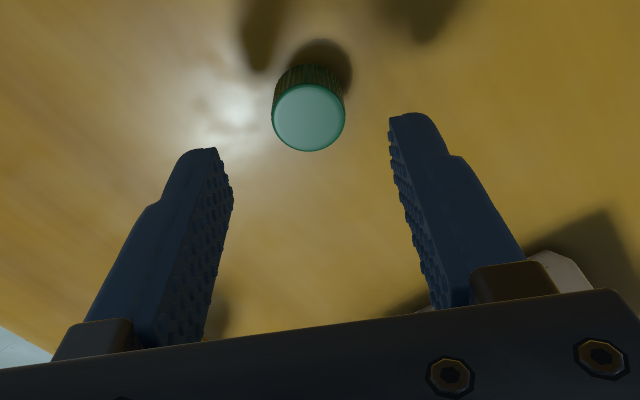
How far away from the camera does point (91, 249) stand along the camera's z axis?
7.69 inches

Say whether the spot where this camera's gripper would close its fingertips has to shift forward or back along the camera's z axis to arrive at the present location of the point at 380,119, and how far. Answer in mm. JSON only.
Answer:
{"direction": "forward", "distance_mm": 43}

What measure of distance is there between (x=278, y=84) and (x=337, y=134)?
0.027 meters

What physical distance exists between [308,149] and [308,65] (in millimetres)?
28

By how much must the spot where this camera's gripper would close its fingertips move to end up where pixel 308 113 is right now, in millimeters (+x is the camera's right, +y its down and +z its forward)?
(0, -16, 19)

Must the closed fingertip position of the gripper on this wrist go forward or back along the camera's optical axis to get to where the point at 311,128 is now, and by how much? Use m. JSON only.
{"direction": "forward", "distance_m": 0.022}

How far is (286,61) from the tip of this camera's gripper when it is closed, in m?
0.047

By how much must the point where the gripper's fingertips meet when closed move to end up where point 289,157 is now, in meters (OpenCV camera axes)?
(-0.008, -0.006, 0.051)

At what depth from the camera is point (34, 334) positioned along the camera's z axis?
22.6 cm

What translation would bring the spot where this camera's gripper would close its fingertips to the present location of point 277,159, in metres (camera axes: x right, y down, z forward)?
(-0.013, -0.005, 0.051)

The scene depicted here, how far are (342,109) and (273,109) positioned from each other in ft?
0.071

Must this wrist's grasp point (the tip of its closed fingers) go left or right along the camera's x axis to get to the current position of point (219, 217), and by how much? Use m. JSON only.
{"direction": "left", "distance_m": 0.021}

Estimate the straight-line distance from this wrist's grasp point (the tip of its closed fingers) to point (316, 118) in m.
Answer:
0.025

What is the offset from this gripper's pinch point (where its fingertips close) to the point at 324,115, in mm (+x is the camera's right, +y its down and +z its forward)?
(5, -16, 20)

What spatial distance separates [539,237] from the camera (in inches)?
7.78

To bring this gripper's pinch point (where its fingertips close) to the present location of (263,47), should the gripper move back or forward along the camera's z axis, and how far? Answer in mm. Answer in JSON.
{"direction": "forward", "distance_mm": 27}

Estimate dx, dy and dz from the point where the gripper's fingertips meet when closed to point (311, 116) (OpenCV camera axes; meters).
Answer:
(0.001, -0.016, 0.020)

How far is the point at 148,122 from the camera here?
162mm

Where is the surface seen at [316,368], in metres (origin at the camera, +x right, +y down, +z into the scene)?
(0.000, 0.018, 0.047)

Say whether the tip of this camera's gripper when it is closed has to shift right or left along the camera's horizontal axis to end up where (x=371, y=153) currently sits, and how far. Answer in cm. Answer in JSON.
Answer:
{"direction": "right", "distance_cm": 2.3}
